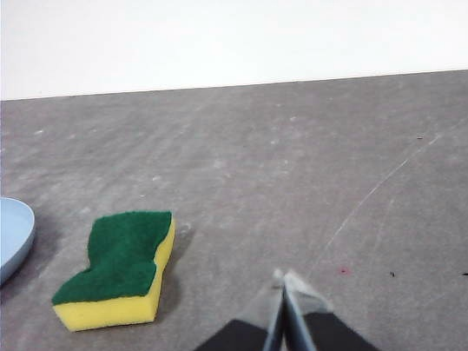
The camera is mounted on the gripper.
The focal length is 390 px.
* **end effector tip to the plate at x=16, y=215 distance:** 37.2 cm
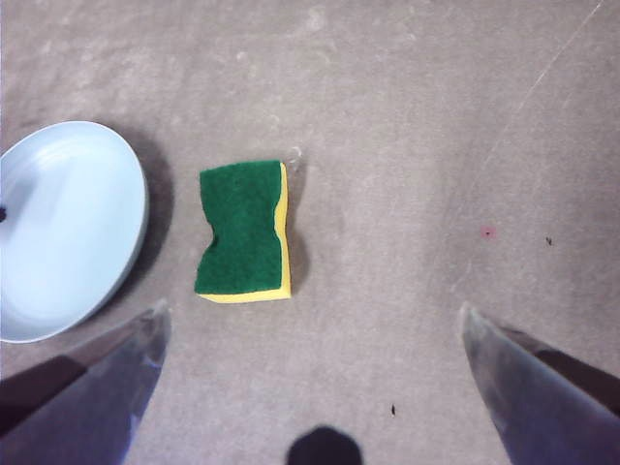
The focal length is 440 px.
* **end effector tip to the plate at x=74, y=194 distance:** 35.5 cm
